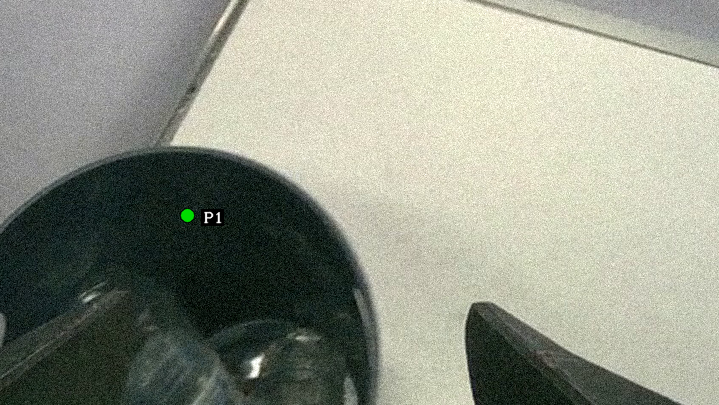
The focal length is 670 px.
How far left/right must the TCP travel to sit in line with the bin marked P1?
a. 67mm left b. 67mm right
a.
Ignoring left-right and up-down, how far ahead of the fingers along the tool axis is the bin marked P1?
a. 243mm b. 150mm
b.
